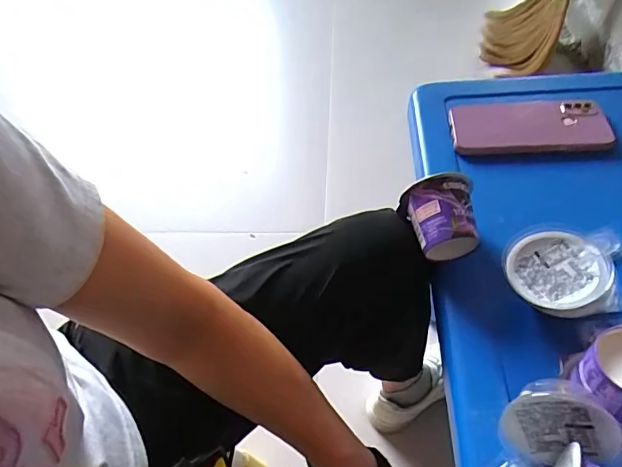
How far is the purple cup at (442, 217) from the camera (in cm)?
41.9
